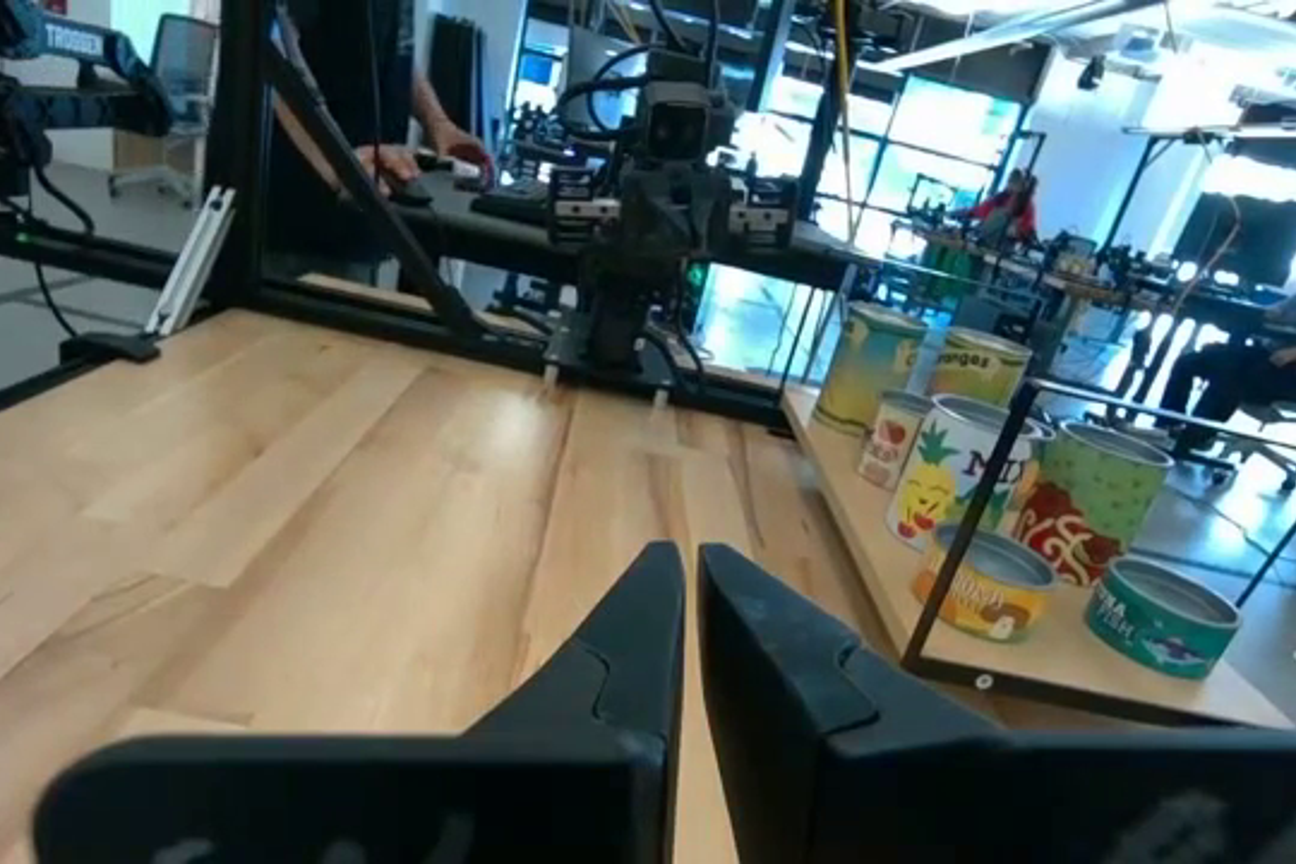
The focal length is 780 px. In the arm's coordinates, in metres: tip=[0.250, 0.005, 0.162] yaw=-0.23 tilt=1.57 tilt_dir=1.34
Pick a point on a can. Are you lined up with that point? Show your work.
Can: at (1160, 615)
Going straight down, the gripper lands: below the image
Offset right in the image ≈ 0.294 m
Offset up in the image ≈ 0.238 m
Image right, in the arm's axes = (cos(yaw), sin(yaw)) = (cos(-0.23), sin(-0.23)) = (0.974, -0.228)
Image up, in the arm's axes = (-sin(yaw), cos(yaw)) = (0.228, 0.974)
Move = offset right × image right + offset up × image up = 0.294 × (0.974, -0.228) + 0.238 × (0.228, 0.974) = (0.341, 0.165) m
Goal = tip + move = (0.250, 0.005) + (0.341, 0.165) = (0.591, 0.170) m
Length of the move = √(0.341² + 0.165²) = 0.379 m
Lined up (within 0.02 m)? 0.379 ≥ 0.02, so no
